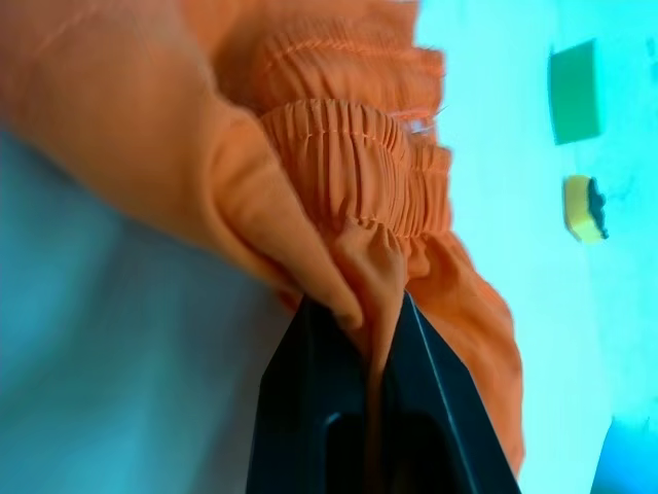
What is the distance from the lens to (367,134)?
0.088 m

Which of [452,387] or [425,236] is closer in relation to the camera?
[452,387]

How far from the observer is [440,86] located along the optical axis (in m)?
0.140

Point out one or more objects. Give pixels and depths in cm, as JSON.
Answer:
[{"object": "cloth", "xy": [339, 258], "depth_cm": 7.0}]

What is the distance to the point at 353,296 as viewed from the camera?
0.067 m

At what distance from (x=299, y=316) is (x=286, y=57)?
59 millimetres

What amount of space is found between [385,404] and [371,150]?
52 millimetres

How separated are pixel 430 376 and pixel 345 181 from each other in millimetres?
41

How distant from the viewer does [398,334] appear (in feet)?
0.213

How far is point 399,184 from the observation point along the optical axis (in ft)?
0.315

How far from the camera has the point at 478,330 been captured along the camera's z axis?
0.379ft

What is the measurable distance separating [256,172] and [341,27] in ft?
0.187

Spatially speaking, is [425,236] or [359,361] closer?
[359,361]

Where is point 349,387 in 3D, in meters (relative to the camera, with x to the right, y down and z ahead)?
(0.004, 0.021, 0.060)

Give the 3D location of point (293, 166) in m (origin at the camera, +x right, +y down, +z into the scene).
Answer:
(-0.006, -0.016, 0.083)

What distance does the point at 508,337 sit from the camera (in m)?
0.117

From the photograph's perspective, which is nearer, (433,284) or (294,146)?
(294,146)

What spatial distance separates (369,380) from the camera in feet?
0.206
